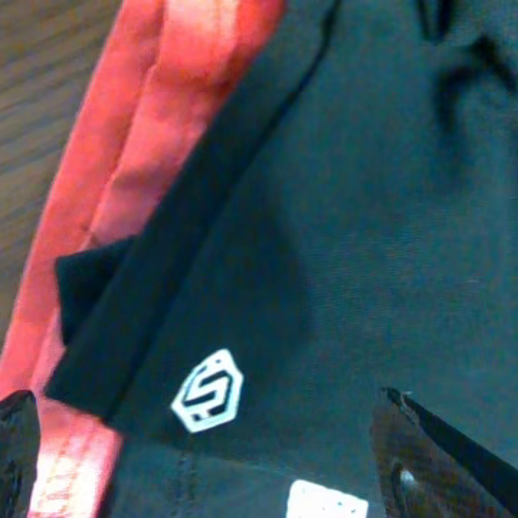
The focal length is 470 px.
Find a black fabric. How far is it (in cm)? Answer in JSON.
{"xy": [403, 239], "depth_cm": 12.7}
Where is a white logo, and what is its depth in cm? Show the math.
Pixel: (205, 403)
Edges: (179, 419), (240, 373)
Apparent size = √((240 − 179)² + (419 − 373)²) = 76 px
Physical size ≈ 1.8 cm
Depth = focal length × physical size ÷ apparent size = 470 × 1.8 ÷ 76 = 11.1 cm
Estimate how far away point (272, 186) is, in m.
0.118
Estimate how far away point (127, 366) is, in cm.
10.8
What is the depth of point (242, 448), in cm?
11.7
